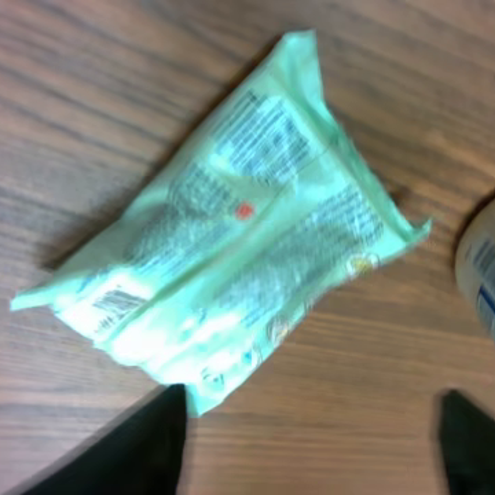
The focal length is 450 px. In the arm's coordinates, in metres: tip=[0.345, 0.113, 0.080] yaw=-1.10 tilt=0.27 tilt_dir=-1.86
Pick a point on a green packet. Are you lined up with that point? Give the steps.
Green packet: pixel (264, 219)
Going straight down, the gripper lands at: (276, 245)
Gap right in the image ≈ -0.003 m
Gap up in the image ≈ 0.009 m
Image right, in the arm's axes = (cos(yaw), sin(yaw)) = (cos(-1.10), sin(-1.10)) = (0.454, -0.891)
Image up, in the arm's axes = (-sin(yaw), cos(yaw)) = (0.891, 0.454)
Move = gap right × image right + gap up × image up = -0.003 × (0.454, -0.891) + 0.009 × (0.891, 0.454) = (0.007, 0.007) m
Goal = tip + move = (0.345, 0.113) + (0.007, 0.007) = (0.352, 0.120) m
Length of the move = √(0.007² + 0.007²) = 0.010 m
Lined up (within 0.02 m)? 0.010 < 0.02, so yes
